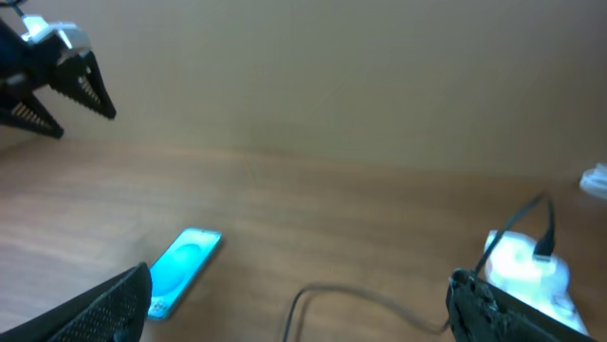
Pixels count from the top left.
- How far forward until the jaws are level with the phone? In m, please. Leave out the unit.
= 0.253
- Before grasping the phone, does the gripper need to go left?
= yes
